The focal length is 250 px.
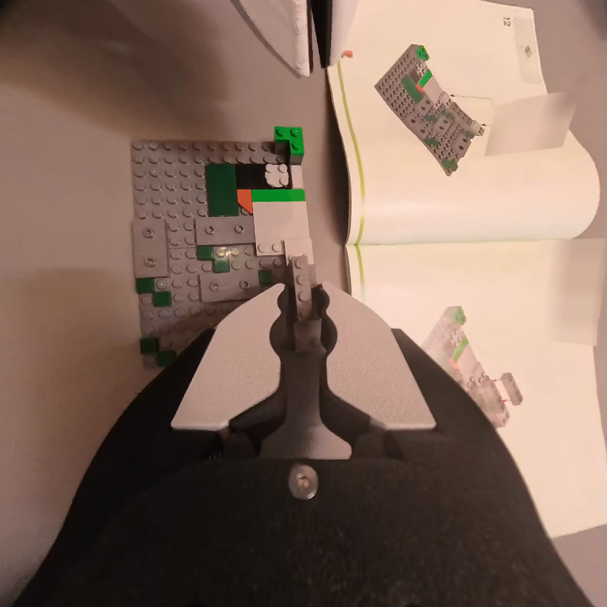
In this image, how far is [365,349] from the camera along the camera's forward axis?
0.086 meters

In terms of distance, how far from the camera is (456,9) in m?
0.192

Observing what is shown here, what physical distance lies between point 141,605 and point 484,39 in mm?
333

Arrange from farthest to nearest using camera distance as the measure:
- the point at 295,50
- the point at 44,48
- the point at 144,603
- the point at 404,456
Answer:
the point at 44,48 → the point at 295,50 → the point at 404,456 → the point at 144,603

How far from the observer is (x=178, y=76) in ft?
0.509

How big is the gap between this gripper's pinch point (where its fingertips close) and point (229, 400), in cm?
8.5

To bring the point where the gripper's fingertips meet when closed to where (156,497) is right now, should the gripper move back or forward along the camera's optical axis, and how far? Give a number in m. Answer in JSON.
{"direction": "back", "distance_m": 0.097}

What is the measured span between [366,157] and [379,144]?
0.050ft

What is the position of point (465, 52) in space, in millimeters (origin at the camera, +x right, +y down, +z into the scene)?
(121, -188, 190)

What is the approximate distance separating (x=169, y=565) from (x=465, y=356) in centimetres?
18.0

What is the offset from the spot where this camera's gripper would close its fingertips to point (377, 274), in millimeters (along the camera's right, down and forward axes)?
(47, -10, 17)

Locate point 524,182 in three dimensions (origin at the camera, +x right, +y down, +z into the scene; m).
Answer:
(0.142, -0.078, 0.164)

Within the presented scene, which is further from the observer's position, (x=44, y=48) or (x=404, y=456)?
(x=44, y=48)

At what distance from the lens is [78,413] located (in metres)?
0.131

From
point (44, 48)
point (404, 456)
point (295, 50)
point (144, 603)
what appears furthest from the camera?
point (44, 48)

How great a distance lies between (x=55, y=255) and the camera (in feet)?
0.446

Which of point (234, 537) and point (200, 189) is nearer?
point (234, 537)

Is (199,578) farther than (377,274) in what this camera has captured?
No

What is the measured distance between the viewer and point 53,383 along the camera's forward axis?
131 mm

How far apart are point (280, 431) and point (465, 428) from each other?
0.355 ft

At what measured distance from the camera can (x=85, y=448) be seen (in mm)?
130

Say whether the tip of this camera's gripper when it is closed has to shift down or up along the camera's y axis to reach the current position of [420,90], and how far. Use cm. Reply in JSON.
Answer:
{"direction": "up", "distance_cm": 14.0}

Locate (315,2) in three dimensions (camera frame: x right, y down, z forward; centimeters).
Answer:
(0.4, -9.4, 8.0)

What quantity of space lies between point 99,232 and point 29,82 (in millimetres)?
93

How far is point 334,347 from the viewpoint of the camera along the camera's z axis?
8.8 centimetres

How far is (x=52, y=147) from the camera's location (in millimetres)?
140

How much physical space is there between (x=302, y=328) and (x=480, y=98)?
0.698ft
